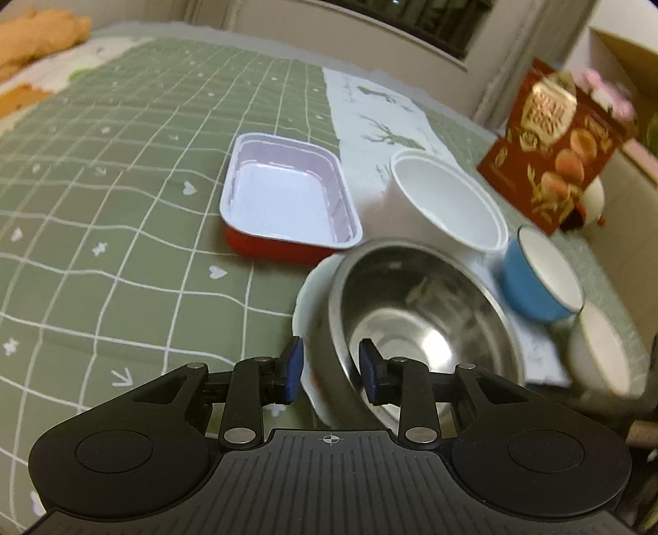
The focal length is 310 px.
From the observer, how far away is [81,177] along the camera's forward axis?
0.727 ft

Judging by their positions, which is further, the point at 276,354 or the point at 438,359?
the point at 438,359

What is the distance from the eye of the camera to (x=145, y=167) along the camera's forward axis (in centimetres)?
26.2

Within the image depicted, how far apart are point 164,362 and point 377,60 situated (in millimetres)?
2151

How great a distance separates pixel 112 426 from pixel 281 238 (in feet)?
0.571

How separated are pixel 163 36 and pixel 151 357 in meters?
1.007

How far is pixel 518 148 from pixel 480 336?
0.568 meters

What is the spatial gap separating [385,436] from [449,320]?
19.1 centimetres

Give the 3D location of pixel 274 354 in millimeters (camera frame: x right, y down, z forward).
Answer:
(-37, 54, 195)

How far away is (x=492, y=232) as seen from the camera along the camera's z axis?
0.301 m

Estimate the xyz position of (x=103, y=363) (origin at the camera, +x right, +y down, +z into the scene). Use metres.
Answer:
(-0.137, 0.055, 0.142)

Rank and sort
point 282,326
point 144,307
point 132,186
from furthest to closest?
point 132,186, point 282,326, point 144,307

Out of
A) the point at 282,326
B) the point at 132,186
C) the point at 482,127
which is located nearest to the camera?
the point at 282,326

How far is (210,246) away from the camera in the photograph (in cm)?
23.3

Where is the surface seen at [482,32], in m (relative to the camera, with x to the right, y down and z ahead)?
(1.033, -1.628, 1.421)

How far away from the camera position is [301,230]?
285 millimetres

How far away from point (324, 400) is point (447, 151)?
0.661 m

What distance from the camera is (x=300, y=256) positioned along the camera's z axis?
0.234m

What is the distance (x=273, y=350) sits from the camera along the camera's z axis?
7.75 inches

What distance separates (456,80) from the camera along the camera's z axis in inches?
67.75

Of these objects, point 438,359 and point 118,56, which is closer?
point 438,359

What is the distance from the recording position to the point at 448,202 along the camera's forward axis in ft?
1.156
